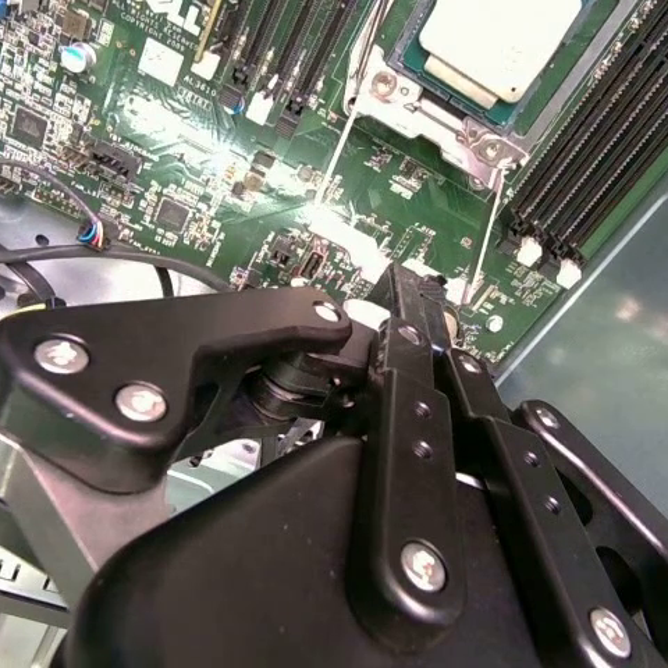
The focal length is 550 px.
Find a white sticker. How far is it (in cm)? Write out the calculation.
Location: (162, 63)
Edge pixels: (143, 53), (180, 71)
Apparent size = sqrt((180 - 143)^2 + (71 - 53)^2) = 41 px
Real size: about 1.4 cm
Depth = focal length * real size / apparent size = 550 * 1.4 / 41 = 18.8 cm
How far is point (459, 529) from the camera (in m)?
0.073
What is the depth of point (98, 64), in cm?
19.2
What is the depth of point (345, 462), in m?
0.084
